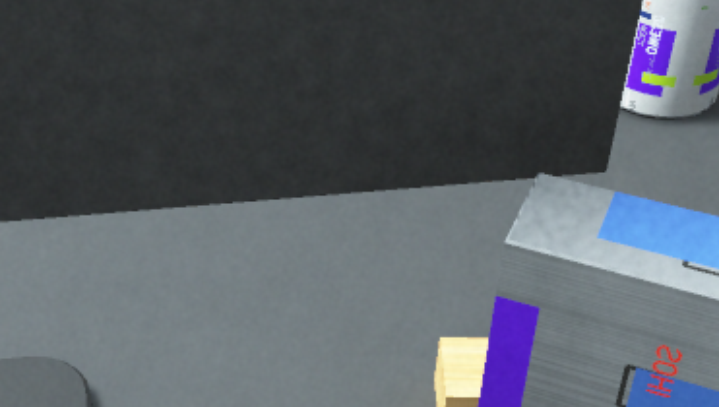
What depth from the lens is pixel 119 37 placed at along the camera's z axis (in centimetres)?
38.6

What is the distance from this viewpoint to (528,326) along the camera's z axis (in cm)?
37.0

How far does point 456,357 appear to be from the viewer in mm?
561

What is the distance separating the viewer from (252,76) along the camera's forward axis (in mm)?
403

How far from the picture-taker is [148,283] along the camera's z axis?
62.5cm

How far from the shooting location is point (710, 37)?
28.68 inches

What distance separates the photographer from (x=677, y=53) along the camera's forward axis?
731mm

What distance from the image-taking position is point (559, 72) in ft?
1.400
